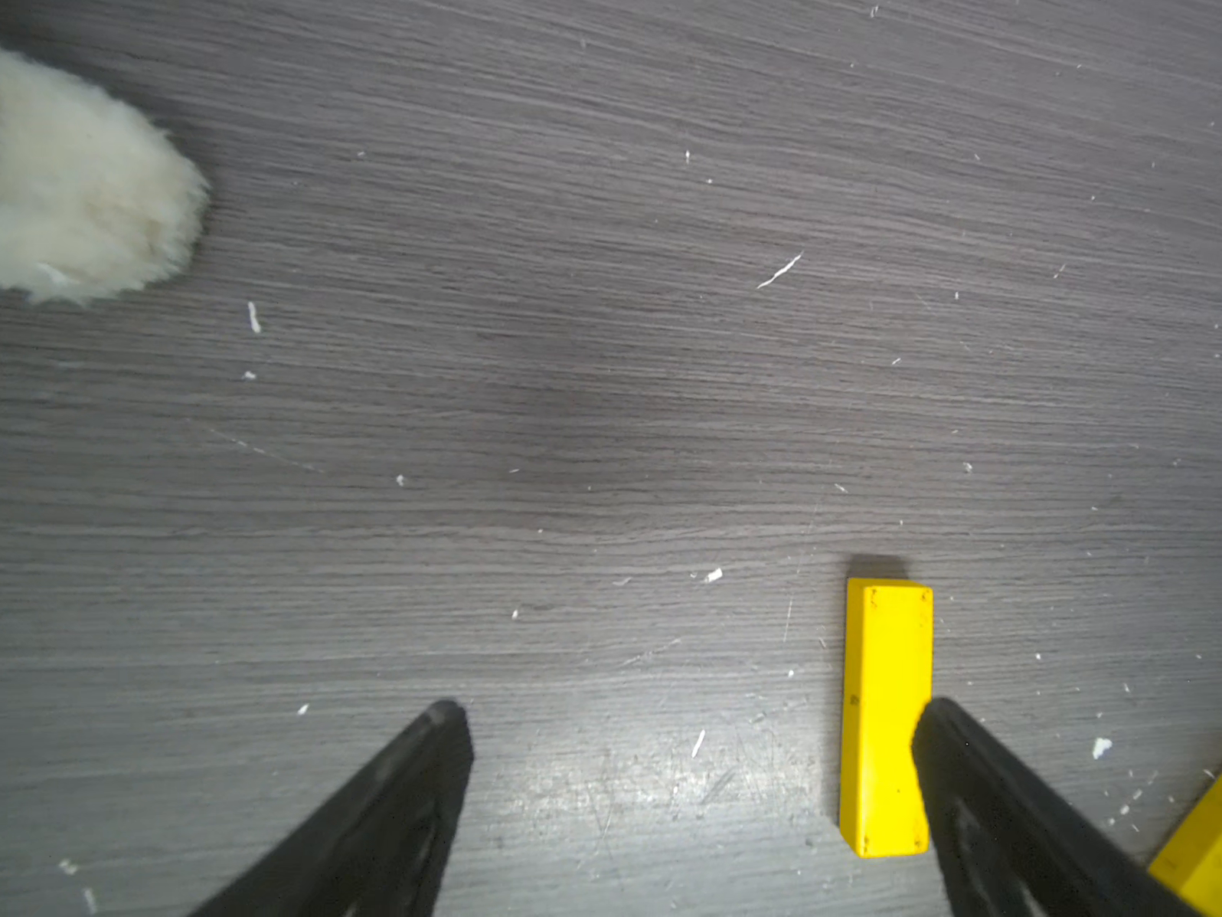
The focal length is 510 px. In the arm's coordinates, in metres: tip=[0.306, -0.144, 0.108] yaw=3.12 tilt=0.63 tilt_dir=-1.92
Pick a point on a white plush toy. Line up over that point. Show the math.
White plush toy: pixel (69, 197)
Spot straight below the gripper: (618, 624)
Offset right in the image: about -0.156 m
Offset up in the image: about 0.119 m
Image right, in the arm's axes = (cos(yaw), sin(yaw)) = (cos(3.12), sin(3.12)) = (-1.000, 0.022)
Image up, in the arm's axes = (-sin(yaw), cos(yaw)) = (-0.022, -1.000)
Move = offset right * image right + offset up * image up = -0.156 * (-1.000, 0.022) + 0.119 * (-0.022, -1.000) = (0.153, -0.122) m
Target = tip + move = (0.306, -0.144) + (0.153, -0.122) = (0.459, -0.266) m
Distance to move = sqrt(0.153^2 + (-0.122)^2) = 0.196 m
Lined up to begin with (within 0.02 m)? 0.196 >= 0.02, so no
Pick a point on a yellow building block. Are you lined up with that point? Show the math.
Yellow building block: pixel (891, 608)
Spot straight below the gripper: (618, 624)
Offset right in the image: about 0.100 m
Offset up in the image: about 0.004 m
Image right, in the arm's axes = (cos(yaw), sin(yaw)) = (cos(3.12), sin(3.12)) = (-1.000, 0.022)
Image up, in the arm's axes = (-sin(yaw), cos(yaw)) = (-0.022, -1.000)
Move = offset right * image right + offset up * image up = 0.100 * (-1.000, 0.022) + 0.004 * (-0.022, -1.000) = (-0.100, -0.002) m
Target = tip + move = (0.306, -0.144) + (-0.100, -0.002) = (0.206, -0.146) m
Distance to move = sqrt((-0.100)^2 + (-0.002)^2) = 0.100 m
Lined up (within 0.02 m)? 0.100 >= 0.02, so no
